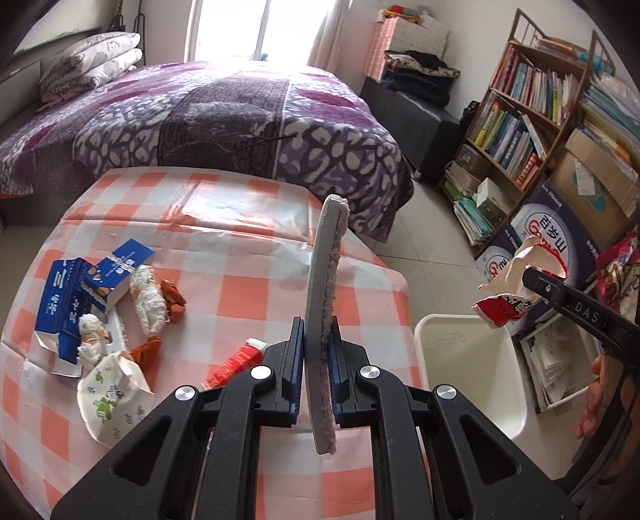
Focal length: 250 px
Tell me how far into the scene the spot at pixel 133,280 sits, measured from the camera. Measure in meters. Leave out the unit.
0.225

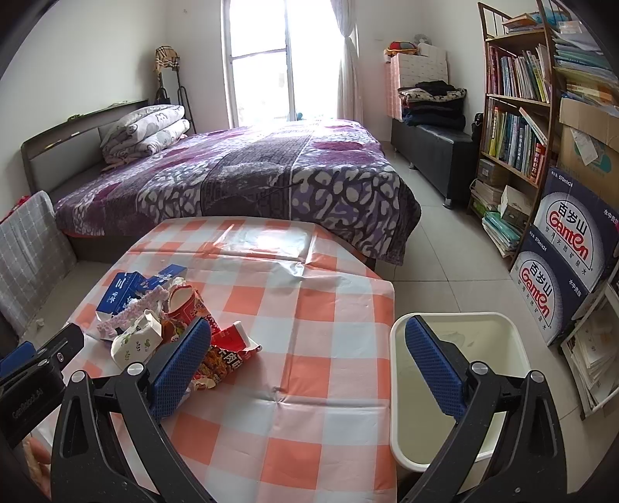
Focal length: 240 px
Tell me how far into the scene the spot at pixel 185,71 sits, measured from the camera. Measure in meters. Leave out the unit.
1.887

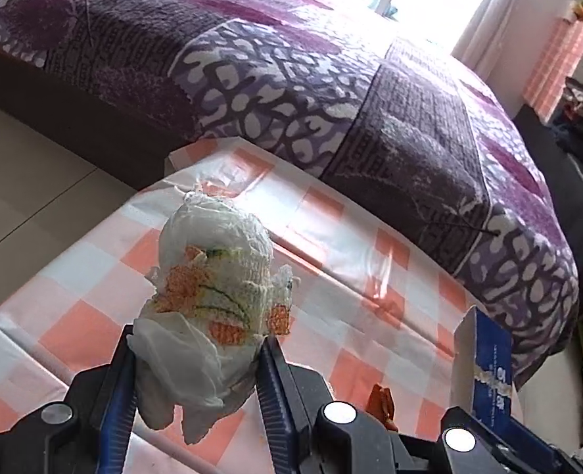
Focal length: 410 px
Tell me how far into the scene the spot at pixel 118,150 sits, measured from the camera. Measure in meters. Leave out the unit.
0.708

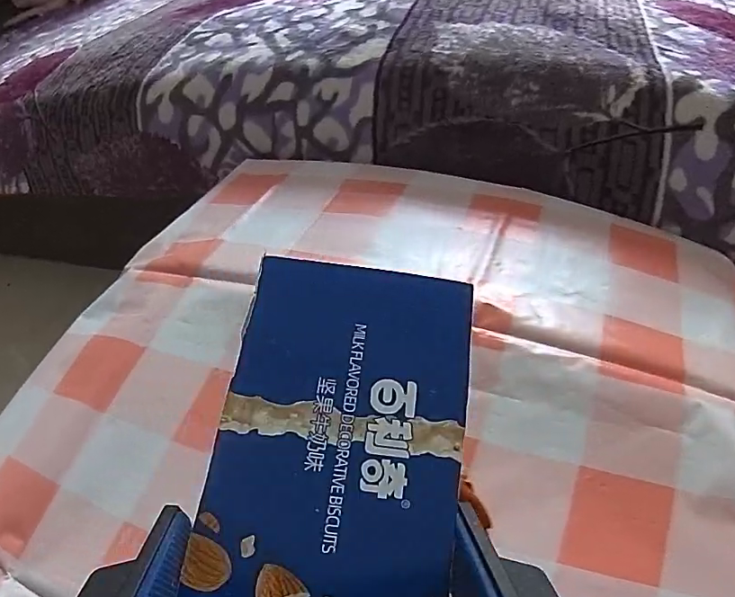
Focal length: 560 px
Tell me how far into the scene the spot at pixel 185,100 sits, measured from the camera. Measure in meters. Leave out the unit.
0.560

